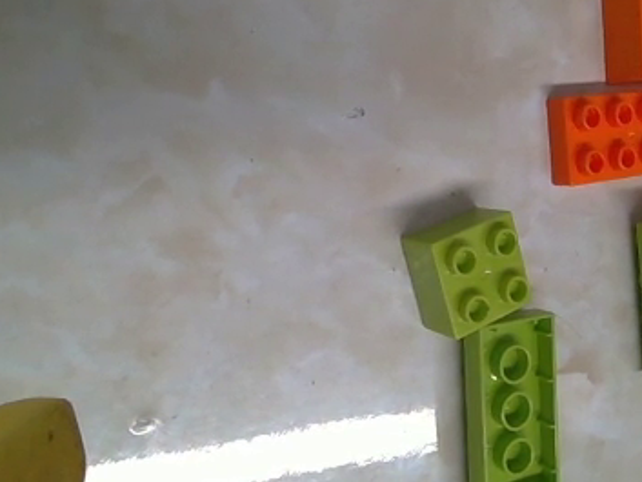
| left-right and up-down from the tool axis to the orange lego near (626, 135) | Right: 85 mm; down: 30 mm. |
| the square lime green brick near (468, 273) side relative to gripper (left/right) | Right. |
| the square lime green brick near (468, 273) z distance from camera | 216 mm. |
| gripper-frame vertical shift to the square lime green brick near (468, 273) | Down: 49 mm. |
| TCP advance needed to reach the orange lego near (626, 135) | 176 mm. |
